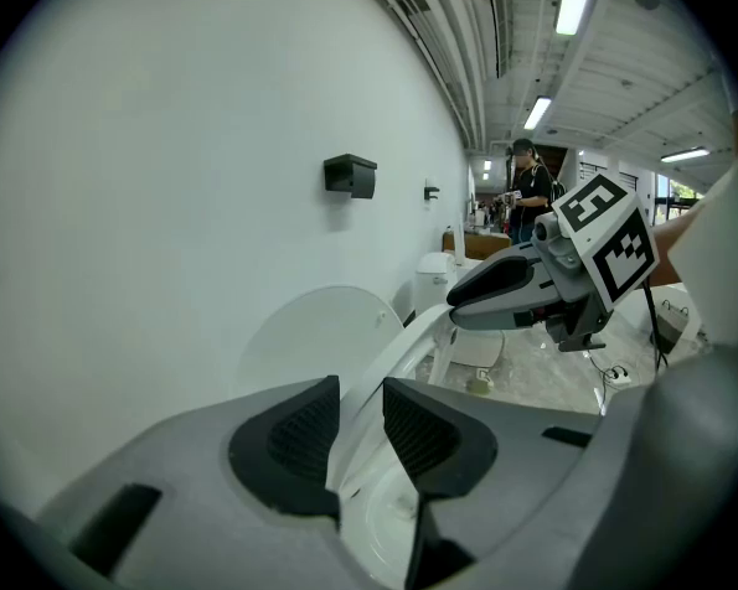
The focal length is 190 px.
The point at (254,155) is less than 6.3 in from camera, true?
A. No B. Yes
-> A.
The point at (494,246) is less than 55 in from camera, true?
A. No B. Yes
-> A.
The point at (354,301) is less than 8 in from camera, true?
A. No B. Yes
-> A.
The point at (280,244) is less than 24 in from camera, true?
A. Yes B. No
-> A.
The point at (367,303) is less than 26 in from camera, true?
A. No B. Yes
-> B.
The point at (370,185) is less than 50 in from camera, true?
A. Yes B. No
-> A.
